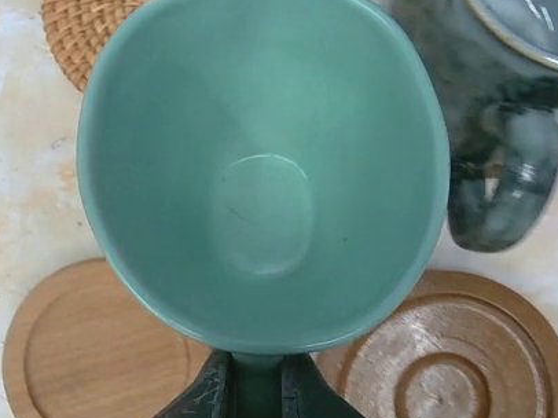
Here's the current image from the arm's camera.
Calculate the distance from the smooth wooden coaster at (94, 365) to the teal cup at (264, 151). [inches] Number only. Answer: 4.6
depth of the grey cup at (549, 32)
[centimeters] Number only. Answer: 21.6
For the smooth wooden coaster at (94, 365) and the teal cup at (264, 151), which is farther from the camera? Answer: smooth wooden coaster
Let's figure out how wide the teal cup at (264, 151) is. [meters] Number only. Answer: 0.083
